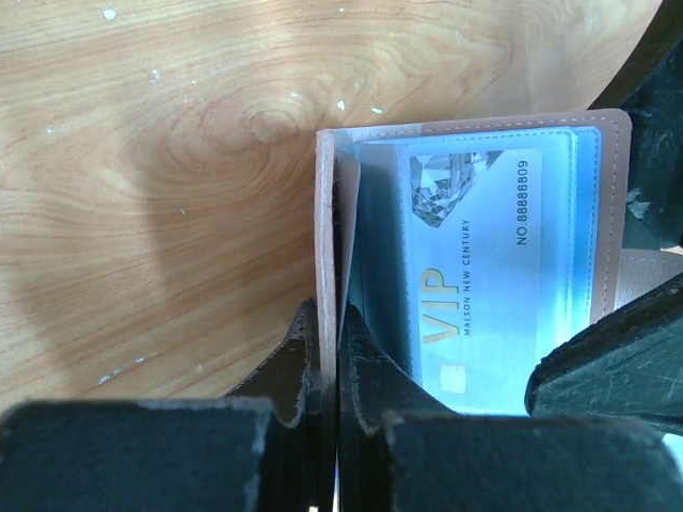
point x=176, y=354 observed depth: 5 in.
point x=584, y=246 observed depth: 5 in.
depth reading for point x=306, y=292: 6 in.
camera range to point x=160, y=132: 5 in.
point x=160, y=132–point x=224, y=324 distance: 2 in.
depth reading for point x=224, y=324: 5 in.
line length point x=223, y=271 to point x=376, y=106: 3 in.
